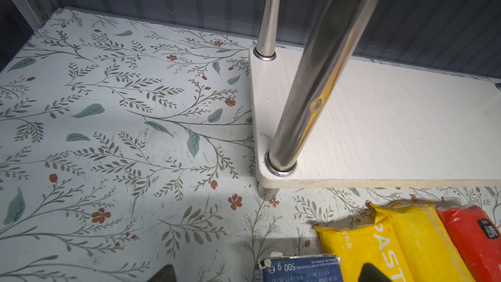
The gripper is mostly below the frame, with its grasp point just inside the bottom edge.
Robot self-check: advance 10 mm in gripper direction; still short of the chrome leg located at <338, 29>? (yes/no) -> yes
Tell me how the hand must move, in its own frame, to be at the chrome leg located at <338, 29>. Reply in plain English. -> In the end effector's own frame, reaching the chrome leg located at <338, 29> takes a move of 0.029 m to the right, 0.100 m up and 0.030 m forward.
